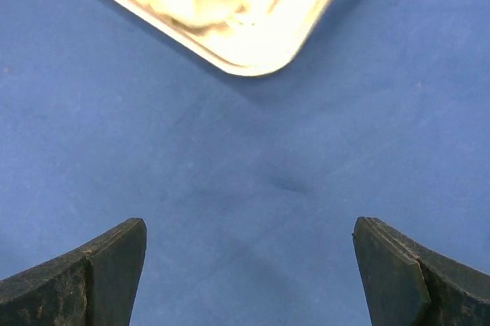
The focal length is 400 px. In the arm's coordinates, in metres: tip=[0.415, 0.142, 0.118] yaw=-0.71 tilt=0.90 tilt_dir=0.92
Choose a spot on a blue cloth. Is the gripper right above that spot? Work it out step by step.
Blue cloth: pixel (427, 112)
Going straight down, the gripper lands at: (265, 208)
Error right in the picture ≈ 0.098 m
Error up in the picture ≈ 0.058 m
Picture right, in the arm's axes = (cos(yaw), sin(yaw)) = (cos(-0.71), sin(-0.71)) = (0.758, -0.652)
Picture up, in the arm's axes = (-sin(yaw), cos(yaw)) = (0.652, 0.758)
Move = error right · picture right + error up · picture up = 0.098 · (0.758, -0.652) + 0.058 · (0.652, 0.758) = (0.112, -0.020) m
Goal = tip + move = (0.415, 0.142) + (0.112, -0.020) = (0.527, 0.122) m
Distance to move = √(0.112² + (-0.020)²) = 0.114 m
Lined up (within 0.02 m)? 0.114 ≥ 0.02, so no
